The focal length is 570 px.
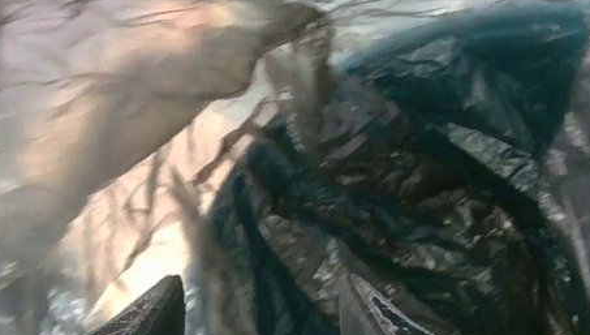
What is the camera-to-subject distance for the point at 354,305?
12.2 centimetres

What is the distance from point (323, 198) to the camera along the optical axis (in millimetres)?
236

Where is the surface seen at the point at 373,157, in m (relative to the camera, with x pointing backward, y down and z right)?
(-0.238, -0.004, 0.032)

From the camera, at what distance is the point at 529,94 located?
0.229 metres

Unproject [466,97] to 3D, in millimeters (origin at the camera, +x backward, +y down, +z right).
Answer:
(-234, -28, 70)

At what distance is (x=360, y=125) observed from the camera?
0.780 ft

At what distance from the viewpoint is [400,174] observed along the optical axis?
24.0cm

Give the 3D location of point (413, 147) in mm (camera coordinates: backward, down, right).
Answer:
(-239, -8, 49)

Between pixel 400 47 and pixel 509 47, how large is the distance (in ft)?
0.138

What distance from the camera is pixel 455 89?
23.4 cm

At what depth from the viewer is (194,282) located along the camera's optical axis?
211mm

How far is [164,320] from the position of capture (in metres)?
0.114

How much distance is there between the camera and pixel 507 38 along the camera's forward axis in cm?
22.6

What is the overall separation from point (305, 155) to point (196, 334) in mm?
85
